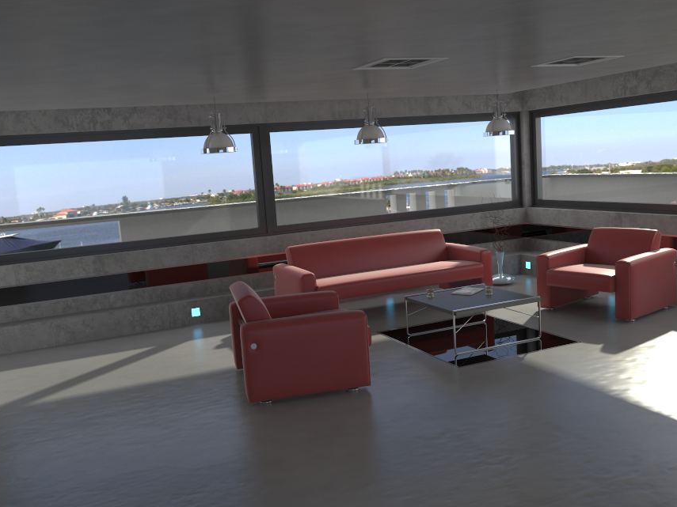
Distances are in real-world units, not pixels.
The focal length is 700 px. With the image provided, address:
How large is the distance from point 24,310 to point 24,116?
2.26 m

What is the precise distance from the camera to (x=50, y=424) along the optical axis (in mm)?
5538

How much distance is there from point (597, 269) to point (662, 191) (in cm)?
190

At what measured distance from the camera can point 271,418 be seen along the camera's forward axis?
534 centimetres

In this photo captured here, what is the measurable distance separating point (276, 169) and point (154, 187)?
1.66 metres

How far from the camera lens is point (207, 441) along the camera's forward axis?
4.98 metres

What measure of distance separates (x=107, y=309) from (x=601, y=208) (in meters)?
6.72

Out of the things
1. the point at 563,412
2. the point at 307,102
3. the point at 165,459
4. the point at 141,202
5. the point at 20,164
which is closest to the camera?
the point at 165,459

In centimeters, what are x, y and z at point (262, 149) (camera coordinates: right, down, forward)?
(-101, -138, 934)

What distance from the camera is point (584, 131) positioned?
10012 millimetres

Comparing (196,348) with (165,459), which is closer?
(165,459)

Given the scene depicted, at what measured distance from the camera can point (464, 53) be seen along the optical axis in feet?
17.3

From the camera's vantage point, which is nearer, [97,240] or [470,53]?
[470,53]

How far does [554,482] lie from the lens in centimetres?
405

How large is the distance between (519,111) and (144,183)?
580 centimetres

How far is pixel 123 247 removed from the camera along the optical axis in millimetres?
8743

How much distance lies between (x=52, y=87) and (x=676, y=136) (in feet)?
23.3

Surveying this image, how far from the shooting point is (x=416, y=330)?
25.4 feet

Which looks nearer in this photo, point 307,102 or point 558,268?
point 558,268

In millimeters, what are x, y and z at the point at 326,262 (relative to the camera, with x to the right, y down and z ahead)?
(-150, 120, 8834)

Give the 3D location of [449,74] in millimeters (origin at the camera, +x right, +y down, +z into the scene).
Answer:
(1046, -1690, 6663)

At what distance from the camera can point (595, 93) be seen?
949cm

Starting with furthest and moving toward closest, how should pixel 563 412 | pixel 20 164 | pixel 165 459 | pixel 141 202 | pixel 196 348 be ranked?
pixel 141 202, pixel 20 164, pixel 196 348, pixel 563 412, pixel 165 459
